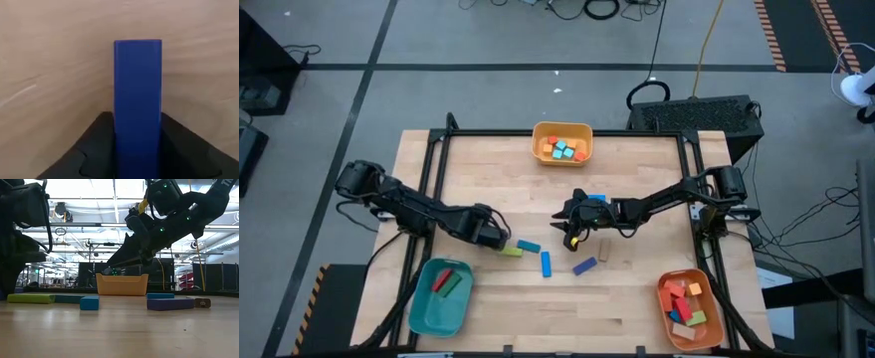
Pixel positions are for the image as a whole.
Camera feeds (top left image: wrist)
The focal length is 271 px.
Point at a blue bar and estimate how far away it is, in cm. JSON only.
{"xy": [137, 85], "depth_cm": 8.3}
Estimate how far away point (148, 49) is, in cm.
8.1
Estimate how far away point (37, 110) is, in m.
0.110
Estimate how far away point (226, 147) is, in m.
0.109
